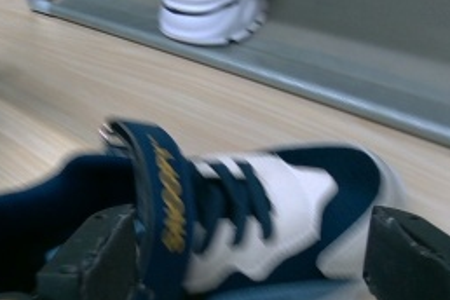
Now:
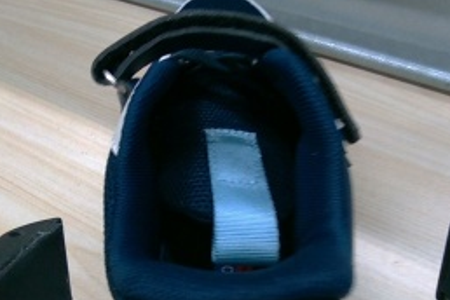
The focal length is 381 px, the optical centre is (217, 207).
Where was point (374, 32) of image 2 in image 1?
[445, 101]
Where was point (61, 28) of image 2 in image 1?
[137, 91]
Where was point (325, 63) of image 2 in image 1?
[391, 134]
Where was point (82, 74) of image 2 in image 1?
hidden
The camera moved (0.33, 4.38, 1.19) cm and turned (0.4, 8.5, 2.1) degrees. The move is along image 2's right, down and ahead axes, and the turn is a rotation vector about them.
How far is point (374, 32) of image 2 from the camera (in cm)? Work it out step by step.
In image 1: (445, 101)
Lens distortion: small
Without the rotation = (445, 101) rotated by (-0.4, -8.5, -2.1) degrees = (370, 105)
Shift in y = 105 − 32 = 73 px
Pixels from centre = 105 − 207 = -102 px
Depth = (focal length × move down − pixels from centre × move ahead) / shift = (381 × 4.38 − (-102) × 1.19) / 73 = (1668.78 − (-121.38)) / 73 = 1790.16 / 73 = 24.5 cm
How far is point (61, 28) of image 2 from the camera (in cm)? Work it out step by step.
In image 1: (137, 91)
Lens distortion: small
Without the rotation = (137, 91) rotated by (-0.4, -8.5, -2.1) degrees = (71, 93)
Shift in y = 93 − 28 = 65 px
Pixels from centre = 93 − 207 = -114 px
Depth = (focal length × move down − pixels from centre × move ahead) / shift = (381 × 4.38 − (-114) × 1.19) / 65 = (1668.78 − (-135.66)) / 65 = 1804.44 / 65 = 27.8 cm
